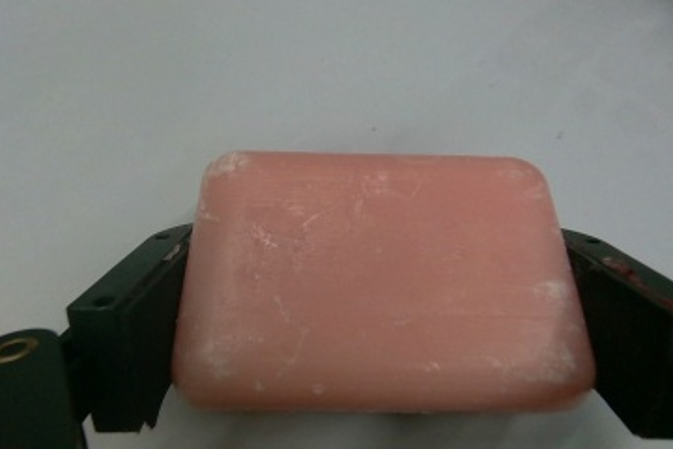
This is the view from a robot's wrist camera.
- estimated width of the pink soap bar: 0.048 m
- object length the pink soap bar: 0.071 m
